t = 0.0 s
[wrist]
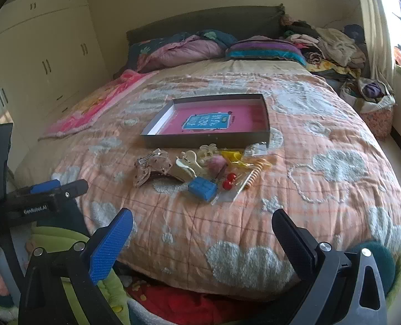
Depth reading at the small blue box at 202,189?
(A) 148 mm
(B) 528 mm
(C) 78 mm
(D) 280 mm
D
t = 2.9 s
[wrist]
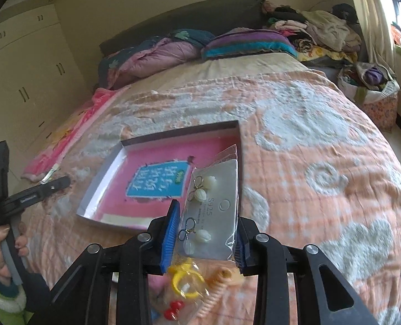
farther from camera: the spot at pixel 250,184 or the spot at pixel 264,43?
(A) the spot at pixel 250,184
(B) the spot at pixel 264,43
B
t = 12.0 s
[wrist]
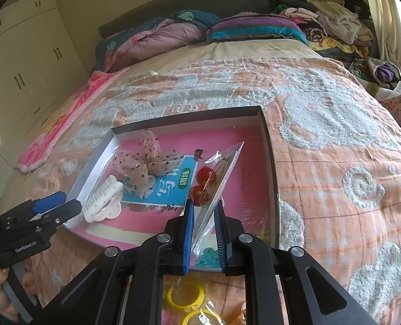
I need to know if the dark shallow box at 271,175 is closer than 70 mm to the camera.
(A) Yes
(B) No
B
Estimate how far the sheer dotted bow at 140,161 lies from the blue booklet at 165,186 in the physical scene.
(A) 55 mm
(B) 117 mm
A
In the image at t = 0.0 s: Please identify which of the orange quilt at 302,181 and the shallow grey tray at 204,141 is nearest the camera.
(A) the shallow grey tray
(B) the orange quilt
B
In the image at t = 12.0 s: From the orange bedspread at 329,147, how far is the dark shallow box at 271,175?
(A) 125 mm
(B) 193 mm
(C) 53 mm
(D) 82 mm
A
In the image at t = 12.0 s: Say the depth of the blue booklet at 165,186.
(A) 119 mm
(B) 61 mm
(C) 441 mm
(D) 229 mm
D
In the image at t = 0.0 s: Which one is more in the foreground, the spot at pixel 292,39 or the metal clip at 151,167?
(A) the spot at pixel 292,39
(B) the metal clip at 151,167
B
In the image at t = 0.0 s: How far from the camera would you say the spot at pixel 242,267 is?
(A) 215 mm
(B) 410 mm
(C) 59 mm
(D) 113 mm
A
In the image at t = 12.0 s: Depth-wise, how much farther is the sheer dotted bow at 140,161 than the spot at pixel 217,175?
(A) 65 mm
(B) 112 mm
B
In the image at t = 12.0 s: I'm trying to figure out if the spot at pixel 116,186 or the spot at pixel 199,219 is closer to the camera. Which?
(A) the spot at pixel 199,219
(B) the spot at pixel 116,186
A
